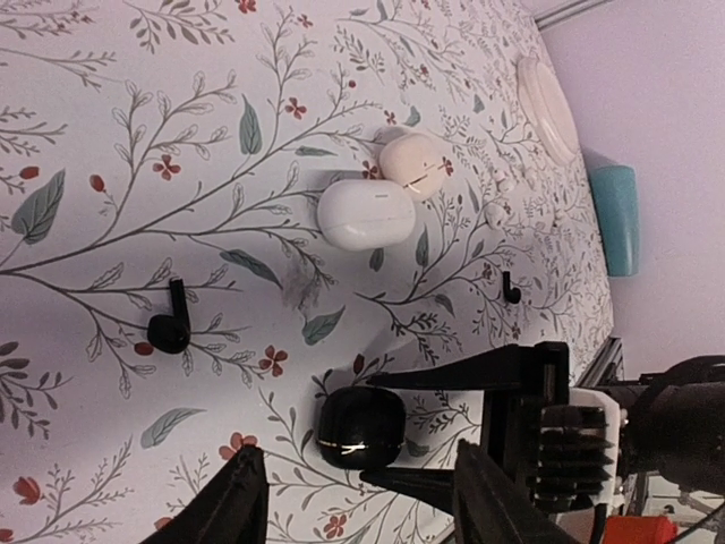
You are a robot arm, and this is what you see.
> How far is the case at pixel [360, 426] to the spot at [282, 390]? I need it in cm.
4.2 centimeters
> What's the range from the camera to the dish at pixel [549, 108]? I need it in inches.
18.6 inches
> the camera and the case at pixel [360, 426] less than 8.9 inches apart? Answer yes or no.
yes
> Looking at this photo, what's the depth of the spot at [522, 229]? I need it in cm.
38.8 centimeters
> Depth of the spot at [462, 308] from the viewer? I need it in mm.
289 millimeters
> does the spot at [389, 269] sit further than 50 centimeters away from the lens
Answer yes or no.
no
